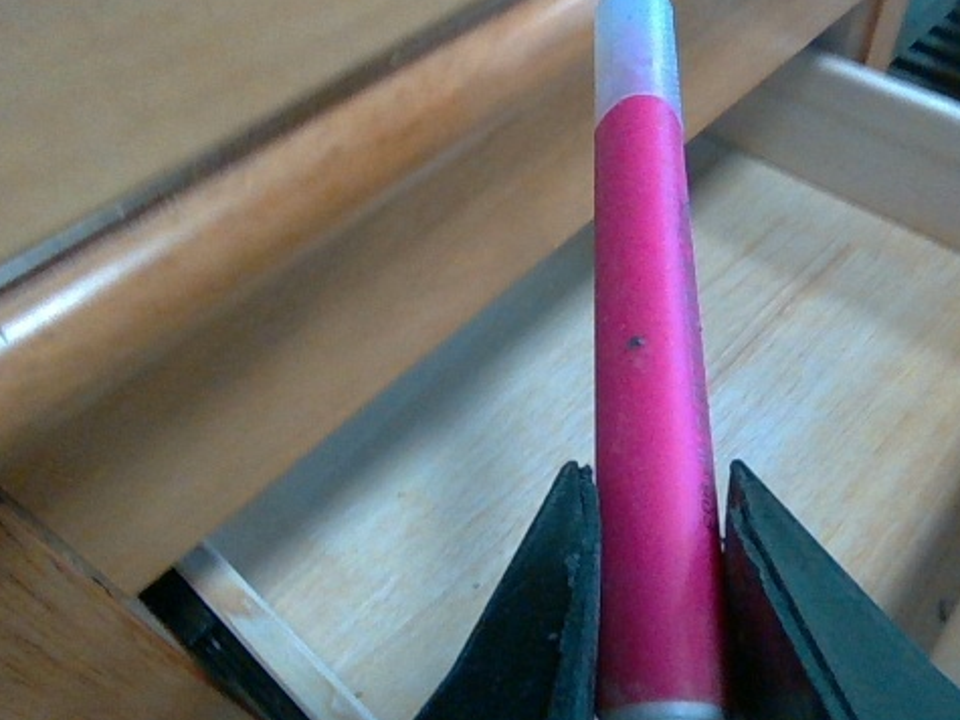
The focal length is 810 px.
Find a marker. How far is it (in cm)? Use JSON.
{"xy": [659, 688], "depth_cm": 8.1}
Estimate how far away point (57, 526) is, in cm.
15.6
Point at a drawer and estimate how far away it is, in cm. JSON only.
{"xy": [956, 308], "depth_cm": 37.7}
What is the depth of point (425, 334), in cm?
22.4
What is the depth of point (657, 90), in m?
0.13
